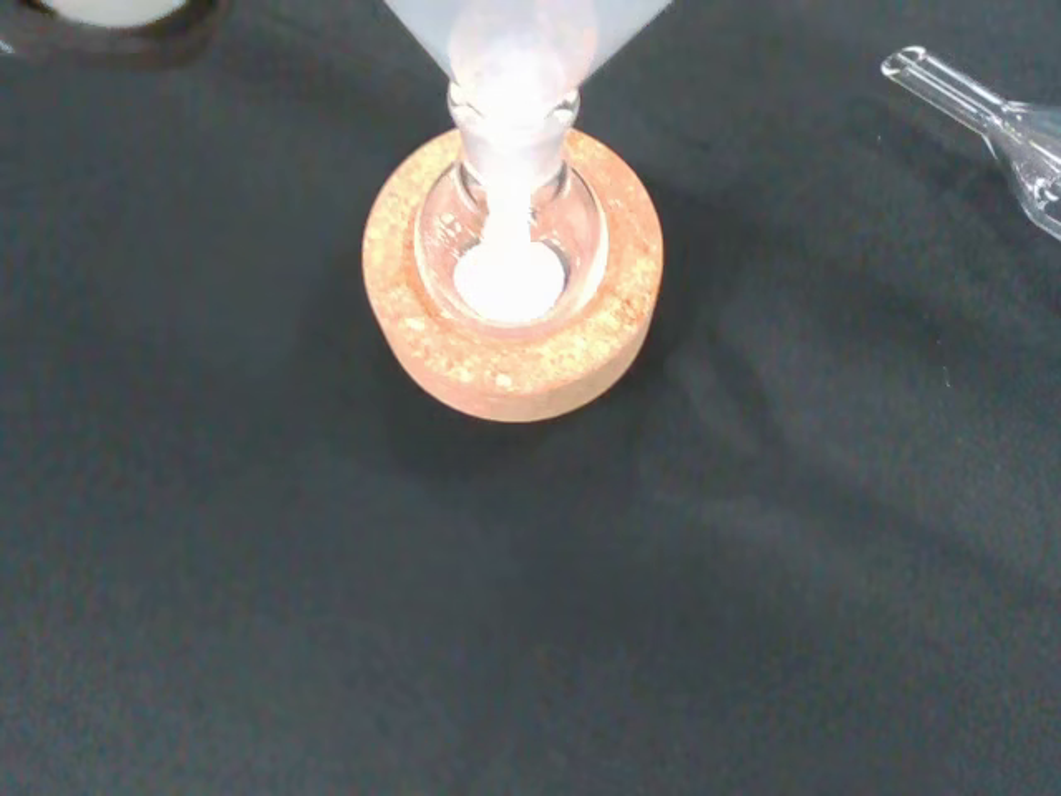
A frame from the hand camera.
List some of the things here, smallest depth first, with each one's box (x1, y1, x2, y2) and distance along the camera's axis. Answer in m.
1. round glass flask: [414, 83, 608, 337]; 0.244 m
2. cork ring stand: [363, 129, 663, 423]; 0.251 m

